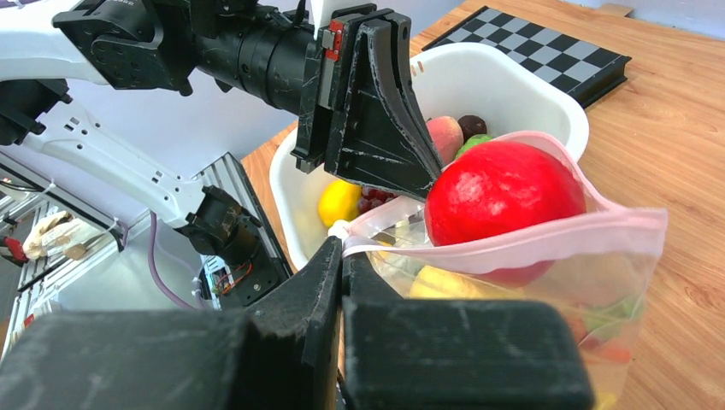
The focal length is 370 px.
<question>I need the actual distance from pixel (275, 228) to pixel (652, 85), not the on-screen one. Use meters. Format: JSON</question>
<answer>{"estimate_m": 0.623}</answer>
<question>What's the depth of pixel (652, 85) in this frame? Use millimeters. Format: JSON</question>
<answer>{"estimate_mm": 524}</answer>
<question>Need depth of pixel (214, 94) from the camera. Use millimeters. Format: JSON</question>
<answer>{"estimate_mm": 756}</answer>
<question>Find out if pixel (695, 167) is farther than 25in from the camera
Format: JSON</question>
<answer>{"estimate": false}</answer>
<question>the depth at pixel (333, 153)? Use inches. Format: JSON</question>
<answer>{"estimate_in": 9.4}</answer>
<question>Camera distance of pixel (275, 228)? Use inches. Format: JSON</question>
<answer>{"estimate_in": 25.6}</answer>
